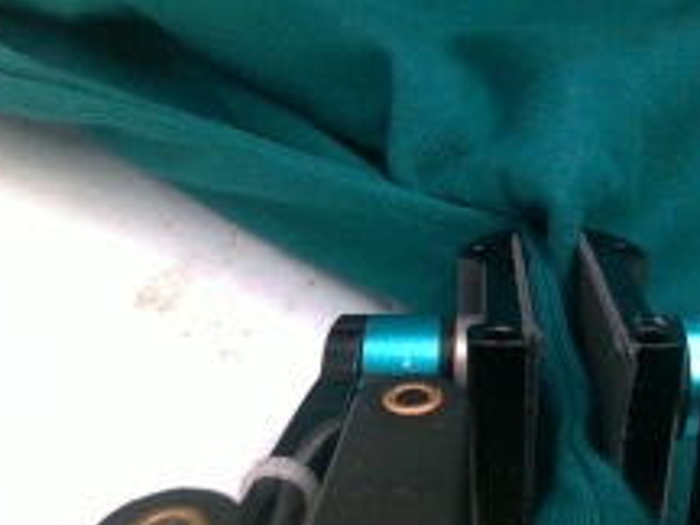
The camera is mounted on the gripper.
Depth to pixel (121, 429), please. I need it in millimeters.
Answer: 115
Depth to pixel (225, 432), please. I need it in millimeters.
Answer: 113
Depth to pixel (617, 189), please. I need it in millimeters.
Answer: 104
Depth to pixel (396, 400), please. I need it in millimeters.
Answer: 74
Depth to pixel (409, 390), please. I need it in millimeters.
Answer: 75
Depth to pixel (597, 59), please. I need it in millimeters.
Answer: 120
